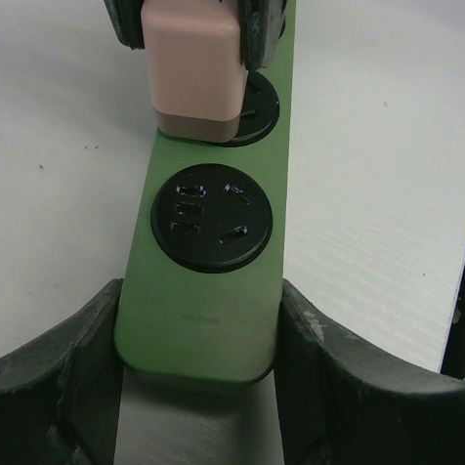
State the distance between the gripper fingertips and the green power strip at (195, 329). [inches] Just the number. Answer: 1.4
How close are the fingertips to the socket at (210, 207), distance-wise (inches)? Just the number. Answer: 1.4
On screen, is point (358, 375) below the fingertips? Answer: yes
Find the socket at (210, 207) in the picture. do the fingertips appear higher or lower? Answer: lower
